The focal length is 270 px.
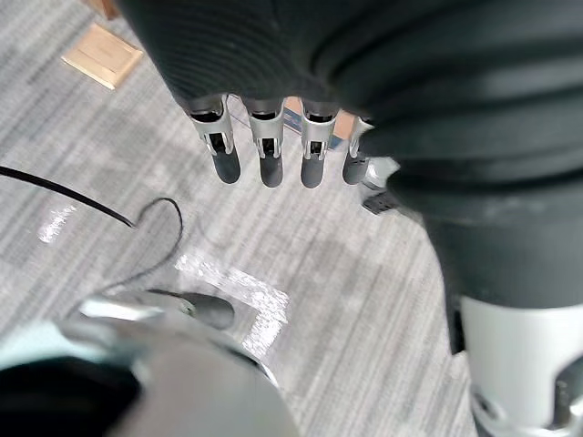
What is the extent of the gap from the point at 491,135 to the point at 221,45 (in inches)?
2.44

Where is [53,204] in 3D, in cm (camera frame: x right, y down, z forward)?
(-46.8, -4.4, 52.1)

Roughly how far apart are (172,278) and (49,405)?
437mm

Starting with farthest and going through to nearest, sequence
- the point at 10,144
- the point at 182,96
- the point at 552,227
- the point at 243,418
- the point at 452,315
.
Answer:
the point at 10,144 > the point at 243,418 > the point at 182,96 > the point at 452,315 > the point at 552,227

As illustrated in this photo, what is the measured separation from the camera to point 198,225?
57.8cm

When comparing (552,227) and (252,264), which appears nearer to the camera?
(552,227)

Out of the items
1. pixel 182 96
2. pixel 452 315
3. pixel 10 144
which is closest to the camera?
pixel 452 315

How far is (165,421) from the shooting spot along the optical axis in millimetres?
136

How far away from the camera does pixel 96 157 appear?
0.548m

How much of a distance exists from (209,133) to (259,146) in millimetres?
32

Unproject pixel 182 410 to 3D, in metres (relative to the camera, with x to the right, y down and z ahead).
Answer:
(-0.062, 0.096, 0.145)

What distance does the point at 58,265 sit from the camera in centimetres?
51.2

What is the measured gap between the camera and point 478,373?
0.222 feet

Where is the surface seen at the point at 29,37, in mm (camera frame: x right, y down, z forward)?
(-551, -386, 545)

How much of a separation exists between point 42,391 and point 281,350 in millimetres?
492

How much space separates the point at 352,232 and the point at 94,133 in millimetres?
590

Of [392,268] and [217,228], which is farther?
[392,268]

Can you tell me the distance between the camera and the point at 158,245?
555 millimetres

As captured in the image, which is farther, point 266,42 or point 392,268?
point 392,268

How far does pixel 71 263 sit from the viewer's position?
1.696 ft

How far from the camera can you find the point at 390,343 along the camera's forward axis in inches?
25.88

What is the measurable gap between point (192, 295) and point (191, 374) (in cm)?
42.2

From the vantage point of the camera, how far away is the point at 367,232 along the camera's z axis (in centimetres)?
67.7
